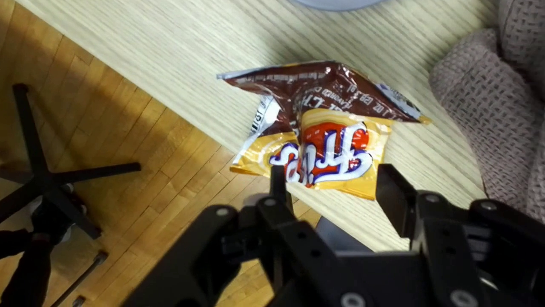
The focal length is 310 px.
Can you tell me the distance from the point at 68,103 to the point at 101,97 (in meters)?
0.153

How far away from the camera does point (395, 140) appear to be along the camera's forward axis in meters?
0.229

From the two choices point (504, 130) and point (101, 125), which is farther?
point (101, 125)

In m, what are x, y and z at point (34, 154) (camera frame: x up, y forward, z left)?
(-0.016, 1.172, 0.909)

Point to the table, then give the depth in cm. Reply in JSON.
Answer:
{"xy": [170, 63], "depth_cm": 23.4}

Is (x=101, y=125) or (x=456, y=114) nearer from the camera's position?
(x=456, y=114)

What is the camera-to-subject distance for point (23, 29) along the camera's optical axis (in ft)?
3.537

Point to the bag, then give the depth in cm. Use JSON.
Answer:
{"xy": [340, 94], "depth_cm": 17.1}

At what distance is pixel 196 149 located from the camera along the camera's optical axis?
1168mm

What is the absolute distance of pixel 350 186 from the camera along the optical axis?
236mm

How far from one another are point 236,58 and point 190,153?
39.68 inches

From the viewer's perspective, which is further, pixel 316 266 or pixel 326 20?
pixel 326 20

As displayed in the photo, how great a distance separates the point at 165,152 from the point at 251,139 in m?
1.060

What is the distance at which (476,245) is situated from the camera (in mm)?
113

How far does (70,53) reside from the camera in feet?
3.549

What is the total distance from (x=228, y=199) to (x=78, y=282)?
86.4 centimetres

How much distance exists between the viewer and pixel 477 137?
0.182 metres

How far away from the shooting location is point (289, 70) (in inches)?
6.46

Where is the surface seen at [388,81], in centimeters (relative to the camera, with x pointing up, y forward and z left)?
(4.6, 20.9, -7.6)
